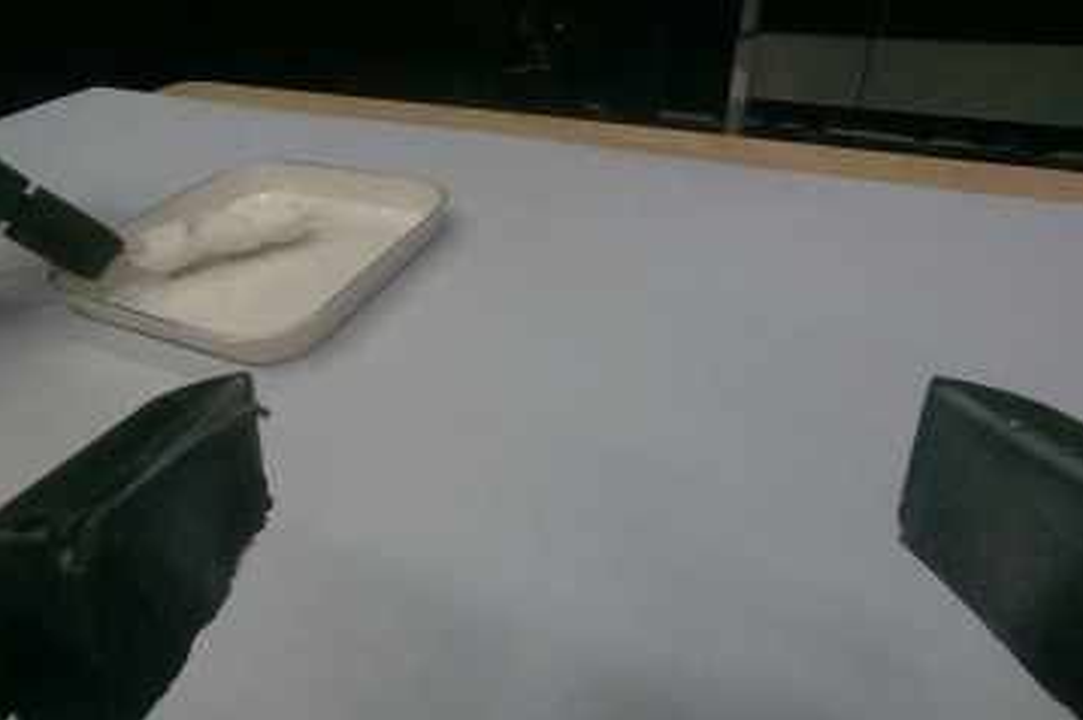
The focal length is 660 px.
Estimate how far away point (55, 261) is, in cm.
28.8
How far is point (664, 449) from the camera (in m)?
0.220
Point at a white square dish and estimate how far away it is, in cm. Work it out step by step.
Pixel: (249, 307)
Endpoints: (137, 329), (417, 179)
Size in pixels = √((417 - 137)² + (329 - 179)²) = 318 px
Real size ≈ 15.8 cm
Depth = focal length × real size / size in pixels = 660 × 15.8 / 318 = 32.8 cm
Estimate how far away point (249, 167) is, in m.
0.388
